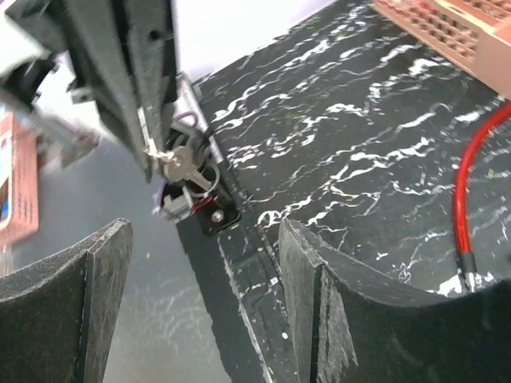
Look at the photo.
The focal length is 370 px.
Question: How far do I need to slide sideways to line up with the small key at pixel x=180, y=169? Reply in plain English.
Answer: The TCP must translate sideways to align with the small key at pixel x=180, y=169, by 1.6 cm left.

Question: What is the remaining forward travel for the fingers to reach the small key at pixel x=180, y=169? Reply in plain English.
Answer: The forward offset of the small key at pixel x=180, y=169 from the gripper's fingertips along the approach axis is 6.5 cm.

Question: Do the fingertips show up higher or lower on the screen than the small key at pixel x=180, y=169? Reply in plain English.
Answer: The fingertips are lower in the picture.

